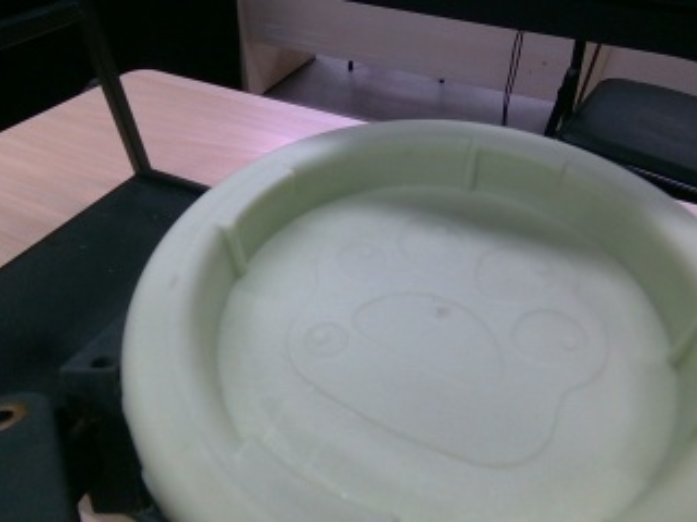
Q1. Has the spot at (641, 114) got more than 50cm of space between it and the camera? True or false?
A1. True

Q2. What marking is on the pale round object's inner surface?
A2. It has a raised outline design with a large rounded shape containing several ovals and circles.

Q3. Calculate the distance from the spot at (539, 196) to the pale green lid near (467, 327). [centimeters] Use a full sentence.
A3. The pale green lid near (467, 327) lies at a distance from the spot at (539, 196) of about 4.5cm.

Q4. depth of the spot at (179, 125) relative to the spot at (539, 196), how much more
[centimeters] Use a full sentence.
A4. The spot at (179, 125) is farther from the camera than the spot at (539, 196) by 35.6cm.

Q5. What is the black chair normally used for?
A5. Sitting on.

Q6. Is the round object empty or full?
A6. The round object is empty.

